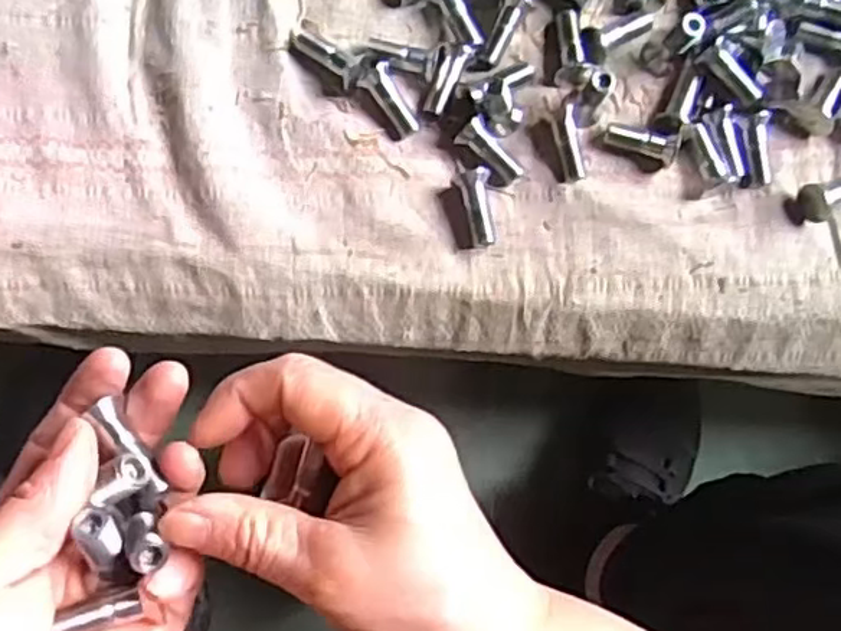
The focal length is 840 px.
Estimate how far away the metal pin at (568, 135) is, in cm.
40.7
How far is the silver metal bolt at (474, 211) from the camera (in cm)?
40.0
